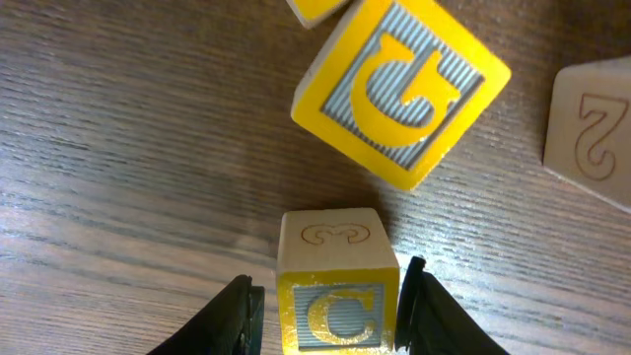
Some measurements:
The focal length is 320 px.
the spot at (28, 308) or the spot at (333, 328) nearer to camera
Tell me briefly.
The spot at (333, 328), I think.
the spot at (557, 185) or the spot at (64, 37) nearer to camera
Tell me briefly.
The spot at (64, 37), I think.
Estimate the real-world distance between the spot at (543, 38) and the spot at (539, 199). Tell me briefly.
5.0 centimetres or so.
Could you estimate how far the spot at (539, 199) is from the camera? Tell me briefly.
Roughly 10.5 centimetres from the viewpoint.
